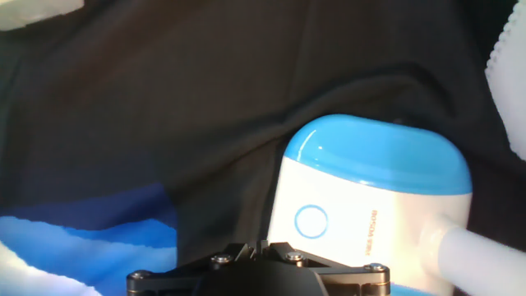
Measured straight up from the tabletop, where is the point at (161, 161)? 0.0 in.
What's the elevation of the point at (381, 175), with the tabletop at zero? 0.9 in.
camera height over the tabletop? 11.9 in.
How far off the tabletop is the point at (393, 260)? 1.0 in.
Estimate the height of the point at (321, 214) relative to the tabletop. 0.9 in.
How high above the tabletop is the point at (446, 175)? 0.8 in.
